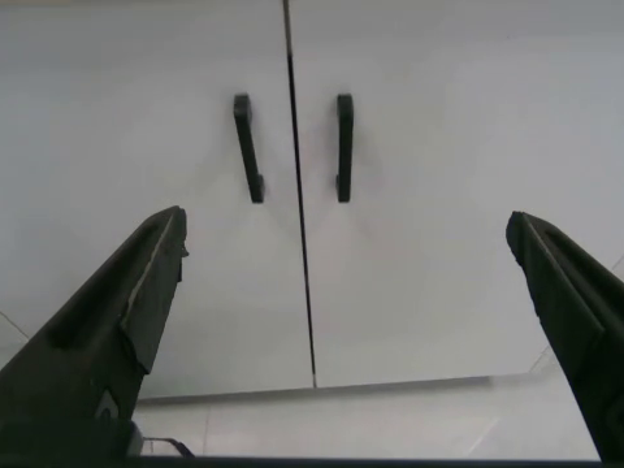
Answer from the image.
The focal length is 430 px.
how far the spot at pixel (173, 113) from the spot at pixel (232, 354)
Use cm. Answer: 38.9 centimetres.
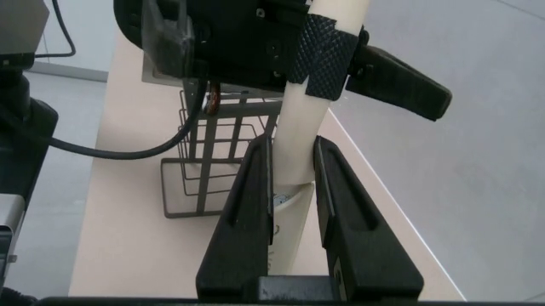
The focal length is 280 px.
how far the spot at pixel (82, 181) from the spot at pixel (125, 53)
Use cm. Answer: 90.0 centimetres.
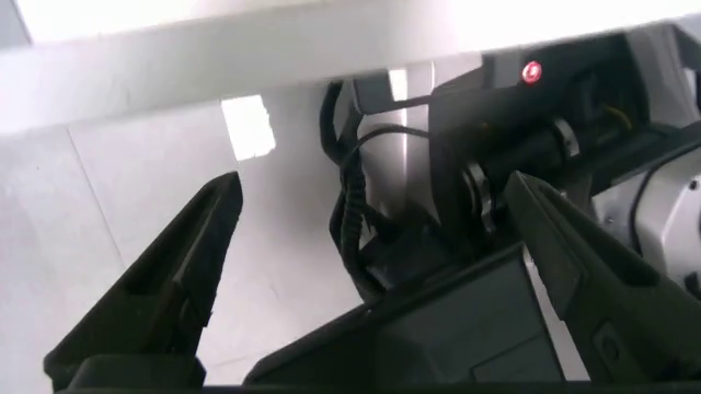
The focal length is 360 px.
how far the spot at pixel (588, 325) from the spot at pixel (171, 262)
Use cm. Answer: 10.4 centimetres.
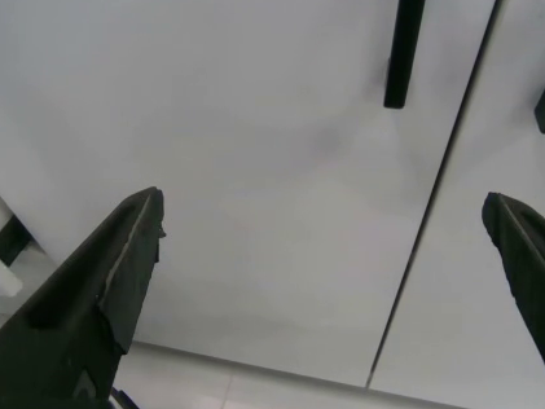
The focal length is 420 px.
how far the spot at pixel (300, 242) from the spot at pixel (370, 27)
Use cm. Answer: 18.0 centimetres.
